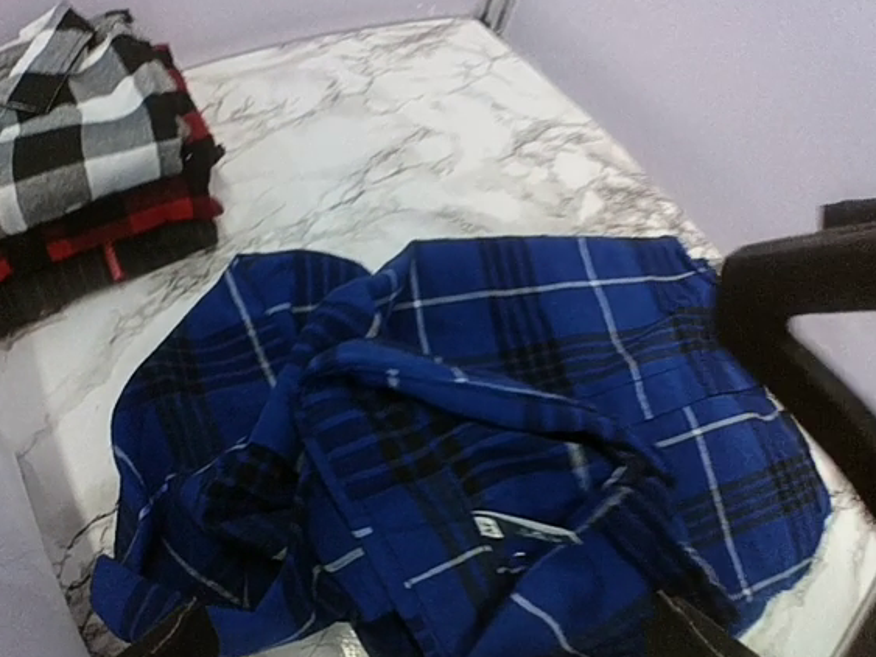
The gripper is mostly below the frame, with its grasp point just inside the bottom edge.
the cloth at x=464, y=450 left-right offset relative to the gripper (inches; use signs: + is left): -0.4
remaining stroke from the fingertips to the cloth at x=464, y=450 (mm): 83
